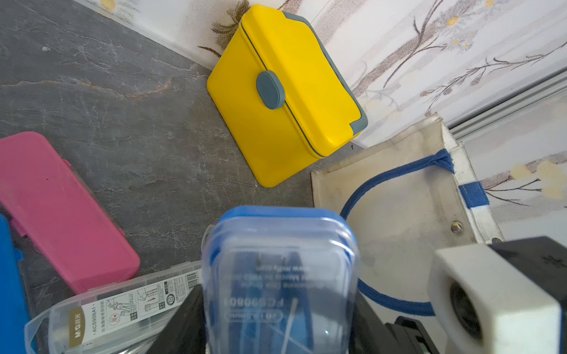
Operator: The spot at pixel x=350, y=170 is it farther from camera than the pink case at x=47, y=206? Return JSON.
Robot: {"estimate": true}
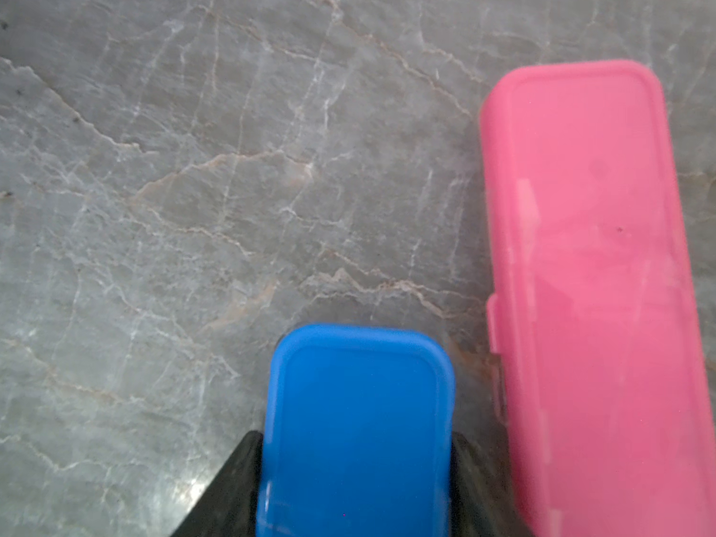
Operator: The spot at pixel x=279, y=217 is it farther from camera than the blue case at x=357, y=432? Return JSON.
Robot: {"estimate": true}
